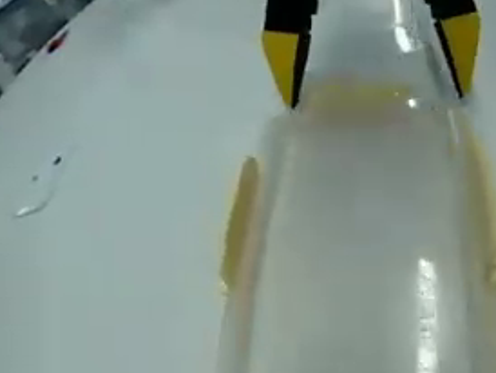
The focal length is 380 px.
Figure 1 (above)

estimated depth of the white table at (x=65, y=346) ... 193 mm.
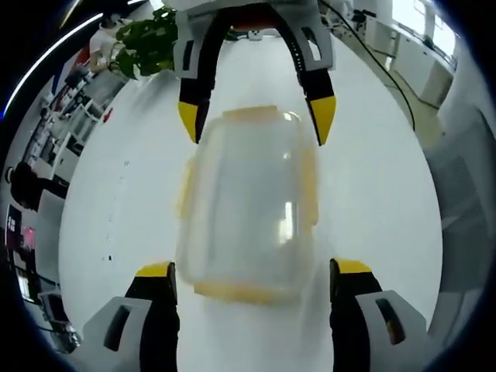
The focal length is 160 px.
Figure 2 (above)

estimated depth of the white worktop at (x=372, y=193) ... 172 mm.
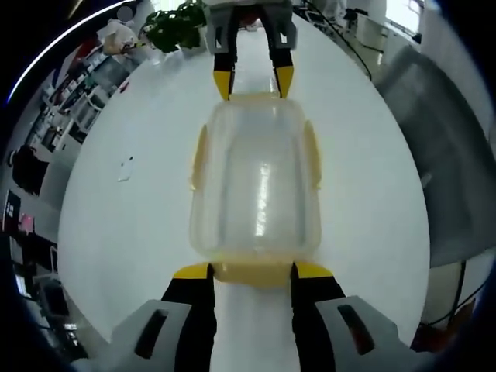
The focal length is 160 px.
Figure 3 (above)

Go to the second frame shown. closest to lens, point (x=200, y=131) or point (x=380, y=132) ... Point (x=200, y=131).
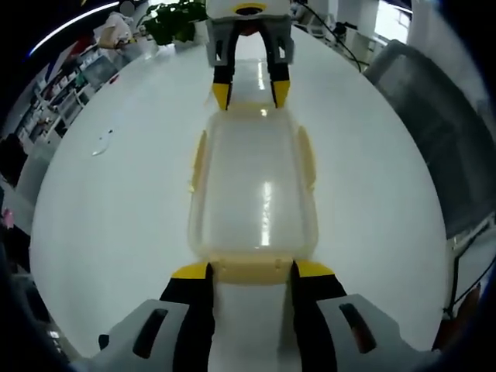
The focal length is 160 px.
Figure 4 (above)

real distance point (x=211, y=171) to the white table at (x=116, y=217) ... 135 mm.
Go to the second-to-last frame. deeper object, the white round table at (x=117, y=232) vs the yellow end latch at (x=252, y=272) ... The white round table.
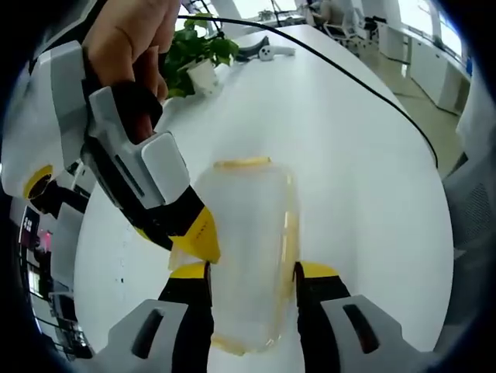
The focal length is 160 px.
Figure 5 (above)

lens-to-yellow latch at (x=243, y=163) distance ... 257 mm.
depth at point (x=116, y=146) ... 52 mm.
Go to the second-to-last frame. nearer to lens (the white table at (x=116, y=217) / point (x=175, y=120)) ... The white table at (x=116, y=217).
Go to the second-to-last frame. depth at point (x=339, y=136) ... 181 mm.
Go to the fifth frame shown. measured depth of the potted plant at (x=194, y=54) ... 335 mm.
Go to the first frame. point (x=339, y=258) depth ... 158 mm.
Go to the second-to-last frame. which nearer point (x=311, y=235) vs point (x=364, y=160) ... Point (x=311, y=235).
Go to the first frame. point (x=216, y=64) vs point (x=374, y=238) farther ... Point (x=216, y=64).
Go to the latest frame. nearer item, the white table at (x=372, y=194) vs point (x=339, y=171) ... The white table at (x=372, y=194).
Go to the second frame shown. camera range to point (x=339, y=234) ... 165 mm.
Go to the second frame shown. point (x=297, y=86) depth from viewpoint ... 274 mm.
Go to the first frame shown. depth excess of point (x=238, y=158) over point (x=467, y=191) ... 73 mm.
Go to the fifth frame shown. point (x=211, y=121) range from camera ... 361 mm.
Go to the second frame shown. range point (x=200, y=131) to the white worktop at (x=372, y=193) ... 220 mm.
